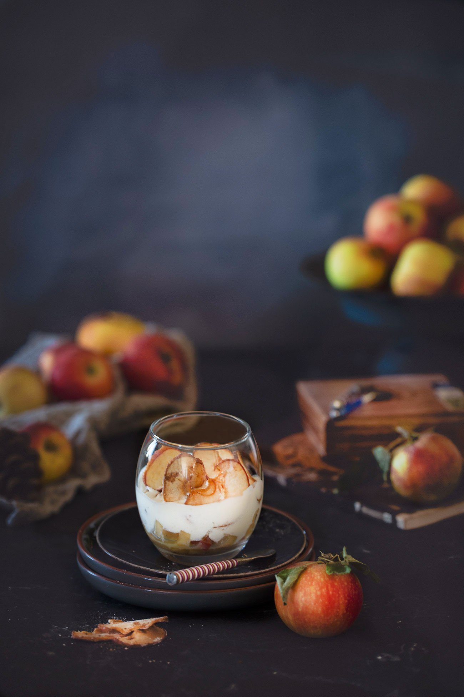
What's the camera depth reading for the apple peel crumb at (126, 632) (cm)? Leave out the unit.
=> 79.4
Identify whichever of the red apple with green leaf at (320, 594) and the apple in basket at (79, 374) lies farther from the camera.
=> apple in basket
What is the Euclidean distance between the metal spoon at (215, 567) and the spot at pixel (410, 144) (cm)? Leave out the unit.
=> 82.8
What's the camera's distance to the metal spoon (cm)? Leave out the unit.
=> 82.1
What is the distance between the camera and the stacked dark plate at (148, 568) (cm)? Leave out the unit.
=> 83.2
